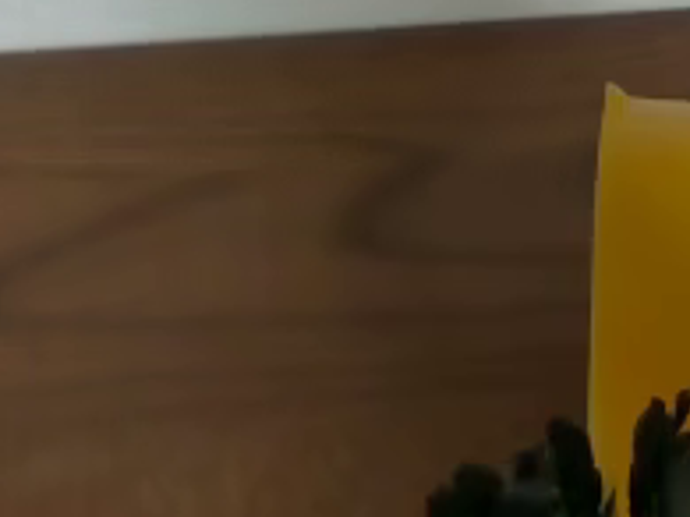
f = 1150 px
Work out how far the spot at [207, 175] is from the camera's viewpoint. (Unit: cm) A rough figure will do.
45 cm
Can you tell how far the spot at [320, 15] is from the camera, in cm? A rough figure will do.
47 cm
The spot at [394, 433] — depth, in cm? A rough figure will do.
40 cm
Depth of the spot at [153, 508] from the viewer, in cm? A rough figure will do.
39 cm
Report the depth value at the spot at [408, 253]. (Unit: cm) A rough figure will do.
43 cm
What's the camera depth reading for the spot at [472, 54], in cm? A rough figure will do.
48 cm
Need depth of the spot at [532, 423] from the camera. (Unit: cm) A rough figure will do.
40 cm
